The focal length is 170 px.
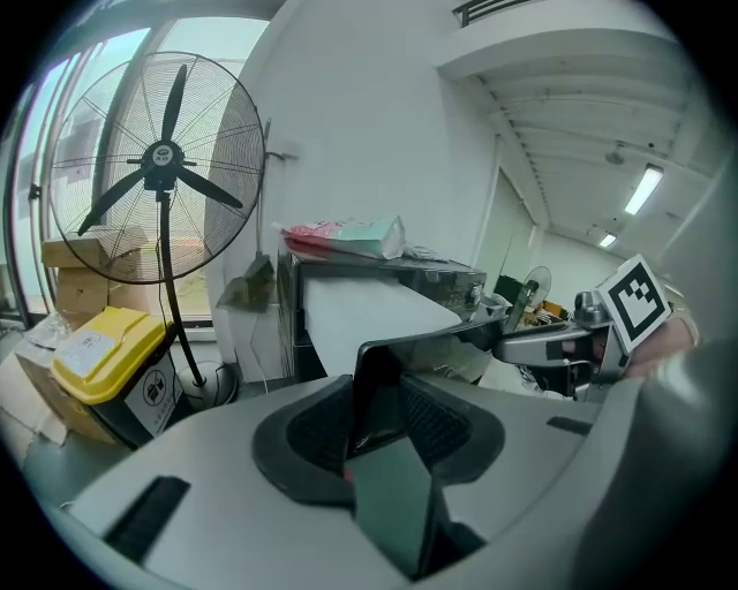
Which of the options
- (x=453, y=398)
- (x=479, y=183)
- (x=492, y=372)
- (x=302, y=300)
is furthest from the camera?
(x=492, y=372)

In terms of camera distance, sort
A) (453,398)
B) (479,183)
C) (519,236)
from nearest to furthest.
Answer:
(453,398), (479,183), (519,236)

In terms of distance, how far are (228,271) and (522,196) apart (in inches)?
168.11

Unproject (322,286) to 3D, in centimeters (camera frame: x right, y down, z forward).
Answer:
(-6.9, -0.9, 24.2)

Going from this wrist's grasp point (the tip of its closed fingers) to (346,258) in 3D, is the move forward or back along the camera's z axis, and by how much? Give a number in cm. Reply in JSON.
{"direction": "forward", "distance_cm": 17.0}

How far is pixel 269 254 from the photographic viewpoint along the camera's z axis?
31.42 inches

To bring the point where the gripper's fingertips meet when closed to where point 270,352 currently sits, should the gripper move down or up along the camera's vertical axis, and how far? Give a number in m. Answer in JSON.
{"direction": "down", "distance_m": 0.260}

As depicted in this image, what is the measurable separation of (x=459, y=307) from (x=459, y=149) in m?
1.550

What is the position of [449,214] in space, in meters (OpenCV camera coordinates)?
(0.686, -0.683, 1.379)

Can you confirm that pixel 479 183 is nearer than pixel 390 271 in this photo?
No

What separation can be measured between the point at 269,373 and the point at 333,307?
0.990 meters

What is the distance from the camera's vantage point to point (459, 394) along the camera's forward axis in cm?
6.4

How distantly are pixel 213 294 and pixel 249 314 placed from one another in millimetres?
263

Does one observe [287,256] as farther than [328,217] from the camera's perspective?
No

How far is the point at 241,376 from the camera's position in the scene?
83.0 cm

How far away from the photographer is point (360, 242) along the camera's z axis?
28.5 centimetres

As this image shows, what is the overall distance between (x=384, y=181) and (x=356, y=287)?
0.974 m

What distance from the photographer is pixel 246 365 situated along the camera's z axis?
78.5cm

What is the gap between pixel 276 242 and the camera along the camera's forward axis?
79.5cm

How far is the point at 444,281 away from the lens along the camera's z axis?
1.227ft

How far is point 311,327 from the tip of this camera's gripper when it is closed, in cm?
15.9

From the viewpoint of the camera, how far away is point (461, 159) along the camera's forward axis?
3.984ft

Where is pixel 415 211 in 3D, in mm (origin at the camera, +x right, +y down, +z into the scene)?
(326, -590, 1176)

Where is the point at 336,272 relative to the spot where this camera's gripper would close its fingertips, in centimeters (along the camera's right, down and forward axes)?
(-6.0, -8.4, 14.9)

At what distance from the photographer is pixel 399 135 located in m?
0.872

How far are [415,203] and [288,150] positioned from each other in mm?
868

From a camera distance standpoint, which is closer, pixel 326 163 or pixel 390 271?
pixel 390 271
